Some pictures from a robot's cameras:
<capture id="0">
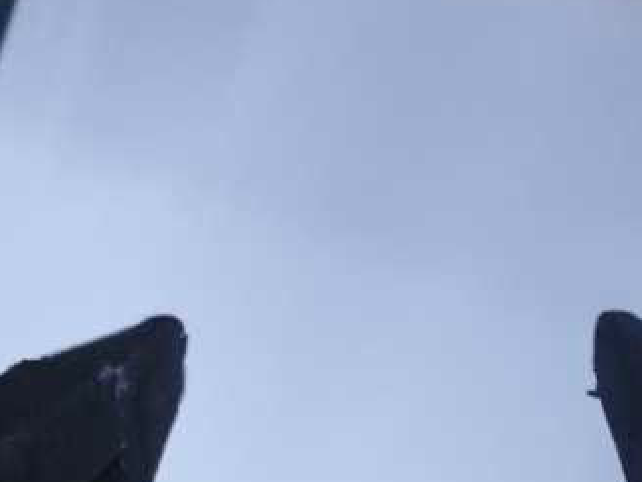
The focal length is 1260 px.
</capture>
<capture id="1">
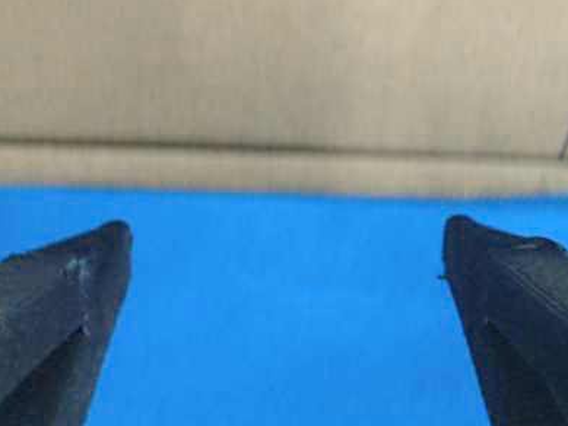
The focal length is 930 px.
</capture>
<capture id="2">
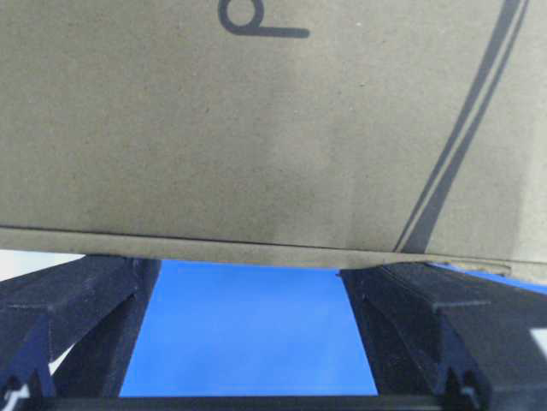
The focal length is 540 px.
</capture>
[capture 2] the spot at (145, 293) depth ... 149mm
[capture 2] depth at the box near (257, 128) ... 124mm
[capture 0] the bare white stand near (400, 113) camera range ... 323mm
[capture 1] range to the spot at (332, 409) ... 188mm
